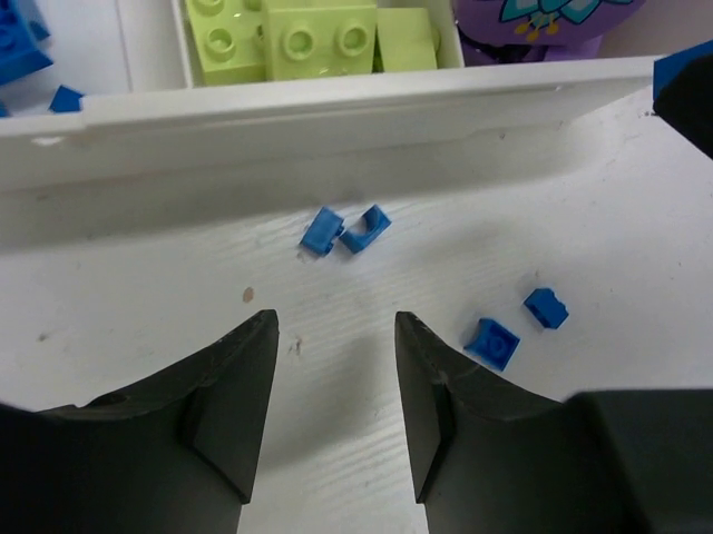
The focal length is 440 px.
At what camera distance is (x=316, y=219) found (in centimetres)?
16.5

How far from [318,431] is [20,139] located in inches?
5.09

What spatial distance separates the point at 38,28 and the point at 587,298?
236 mm

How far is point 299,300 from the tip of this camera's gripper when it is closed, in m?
0.026

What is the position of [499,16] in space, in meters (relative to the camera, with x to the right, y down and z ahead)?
(0.045, -0.083, 0.139)

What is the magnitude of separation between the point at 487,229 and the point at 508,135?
0.146 ft

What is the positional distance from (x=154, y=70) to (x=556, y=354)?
0.653 feet

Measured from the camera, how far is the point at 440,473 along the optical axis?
3.23 inches

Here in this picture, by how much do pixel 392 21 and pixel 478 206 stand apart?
0.081 m

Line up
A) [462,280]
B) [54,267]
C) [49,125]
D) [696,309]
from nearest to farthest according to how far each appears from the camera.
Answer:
[49,125], [54,267], [462,280], [696,309]

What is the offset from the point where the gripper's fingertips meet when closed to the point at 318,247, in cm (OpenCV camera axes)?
(-1.0, -2.6, 1.5)

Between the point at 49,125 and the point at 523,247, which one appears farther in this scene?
the point at 523,247

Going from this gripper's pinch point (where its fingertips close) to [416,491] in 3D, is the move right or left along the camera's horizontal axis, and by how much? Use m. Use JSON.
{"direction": "right", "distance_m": 0.021}

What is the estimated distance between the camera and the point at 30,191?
150 millimetres

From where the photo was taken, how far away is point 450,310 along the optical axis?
182mm

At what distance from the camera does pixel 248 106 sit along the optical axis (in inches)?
4.15

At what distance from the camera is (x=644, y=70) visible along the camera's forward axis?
0.435ft

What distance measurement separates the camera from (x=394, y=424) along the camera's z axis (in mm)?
173

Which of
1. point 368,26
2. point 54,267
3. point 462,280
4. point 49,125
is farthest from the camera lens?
point 462,280

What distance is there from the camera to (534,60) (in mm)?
162

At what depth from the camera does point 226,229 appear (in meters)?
0.164

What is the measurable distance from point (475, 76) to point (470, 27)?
0.036 m

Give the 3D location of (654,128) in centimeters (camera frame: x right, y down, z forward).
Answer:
(14.5, -7.1, 21.1)

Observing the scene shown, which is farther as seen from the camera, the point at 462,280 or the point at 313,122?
the point at 462,280

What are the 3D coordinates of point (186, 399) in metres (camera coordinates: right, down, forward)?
(-0.030, 0.022, 0.075)

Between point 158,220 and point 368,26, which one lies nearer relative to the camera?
point 368,26

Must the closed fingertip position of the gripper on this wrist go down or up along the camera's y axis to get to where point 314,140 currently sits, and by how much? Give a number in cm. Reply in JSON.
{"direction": "up", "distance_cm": 6.2}
